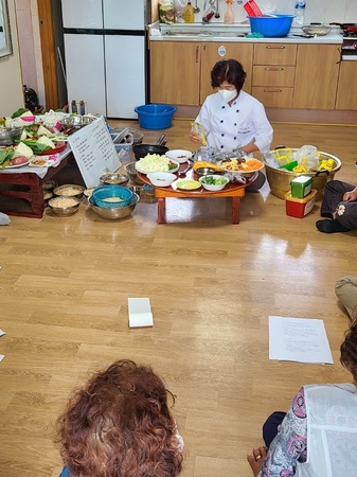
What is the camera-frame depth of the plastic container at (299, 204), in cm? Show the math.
Opposite edges: (284, 203), (315, 203)
True size across the line of sight ≈ 20.5 cm
Size in the image = 315 - 284 = 31 px
Focal length ≈ 560 px
Distance = focal length * true size / size in the image = 560 * 20.5 / 31 = 370.3 cm
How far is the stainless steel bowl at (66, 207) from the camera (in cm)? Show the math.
Opposite edges: (47, 205), (79, 206)
True size across the line of sight ≈ 20.9 cm
Size in the image = sqrt((79 - 47)^2 + (206 - 205)^2) = 32 px
Distance = focal length * true size / size in the image = 560 * 20.9 / 32 = 365.8 cm
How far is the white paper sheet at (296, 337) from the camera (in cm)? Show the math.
Opposite edges: (268, 338), (329, 343)
True size across the line of sight ≈ 27.3 cm
Size in the image = sqrt((329 - 268)^2 + (343 - 338)^2) = 61 px
Distance = focal length * true size / size in the image = 560 * 27.3 / 61 = 250.6 cm
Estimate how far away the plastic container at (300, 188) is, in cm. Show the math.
Opposite edges: (301, 175), (301, 198)
True size across the line of sight ≈ 15.5 cm
Size in the image = 198 - 175 = 23 px
Distance = focal length * true size / size in the image = 560 * 15.5 / 23 = 377.4 cm
